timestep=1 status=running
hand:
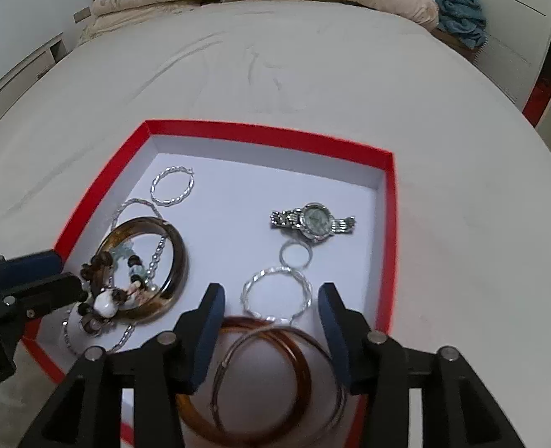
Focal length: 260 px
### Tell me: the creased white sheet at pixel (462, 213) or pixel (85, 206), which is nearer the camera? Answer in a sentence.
Of the creased white sheet at pixel (462, 213) and pixel (85, 206), the camera is closer to pixel (85, 206).

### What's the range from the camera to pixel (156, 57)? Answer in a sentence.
From the viewpoint of this photo, pixel (156, 57) is 382 millimetres away.

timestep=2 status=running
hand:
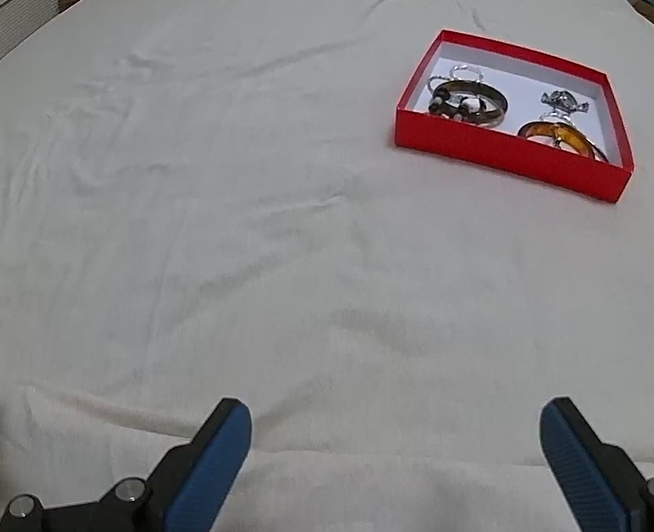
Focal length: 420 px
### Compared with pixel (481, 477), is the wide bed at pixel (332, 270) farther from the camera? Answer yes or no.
Yes

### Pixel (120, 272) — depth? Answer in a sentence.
Seen from the camera, pixel (120, 272) lies at a depth of 264 millimetres.

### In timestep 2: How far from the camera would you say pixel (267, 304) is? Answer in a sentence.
Relative to the camera, pixel (267, 304) sits at a depth of 242 millimetres.

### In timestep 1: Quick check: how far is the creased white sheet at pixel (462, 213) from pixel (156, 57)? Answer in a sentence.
The vector from the creased white sheet at pixel (462, 213) to pixel (156, 57) has a length of 540 millimetres.

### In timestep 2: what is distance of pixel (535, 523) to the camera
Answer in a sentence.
Along the camera's viewing axis, pixel (535, 523) is 151 millimetres out.

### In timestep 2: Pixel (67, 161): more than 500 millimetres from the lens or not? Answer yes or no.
No

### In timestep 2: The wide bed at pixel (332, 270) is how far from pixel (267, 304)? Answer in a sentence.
The 3D distance between pixel (267, 304) and the wide bed at pixel (332, 270) comes to 44 millimetres.

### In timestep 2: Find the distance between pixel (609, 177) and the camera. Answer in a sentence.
Along the camera's viewing axis, pixel (609, 177) is 266 millimetres out.

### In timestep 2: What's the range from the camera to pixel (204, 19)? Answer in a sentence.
The range from the camera to pixel (204, 19) is 567 millimetres.

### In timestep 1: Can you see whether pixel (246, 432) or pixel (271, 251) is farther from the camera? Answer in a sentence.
When pixel (246, 432) and pixel (271, 251) are compared by camera distance, the farther is pixel (271, 251).

